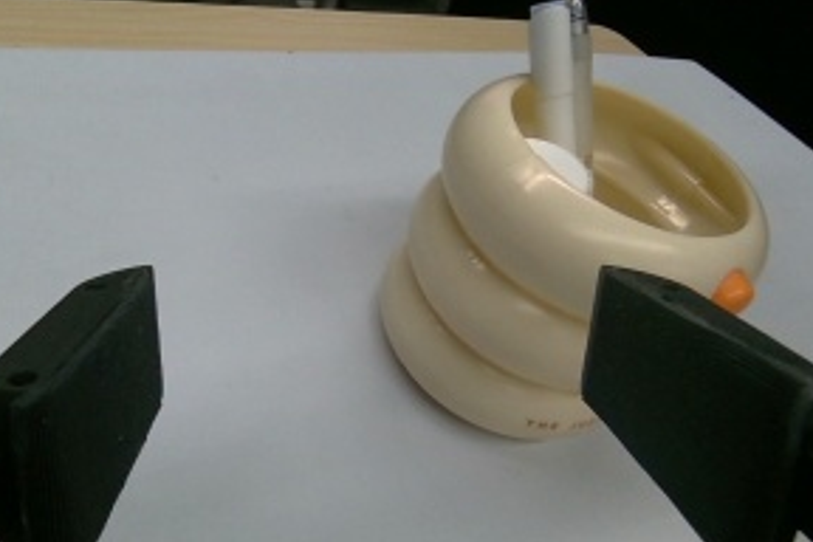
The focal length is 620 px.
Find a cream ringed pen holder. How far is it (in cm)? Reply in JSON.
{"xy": [515, 238], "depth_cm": 17.0}
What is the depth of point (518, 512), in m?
0.21
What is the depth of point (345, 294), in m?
0.26
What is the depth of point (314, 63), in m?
0.37
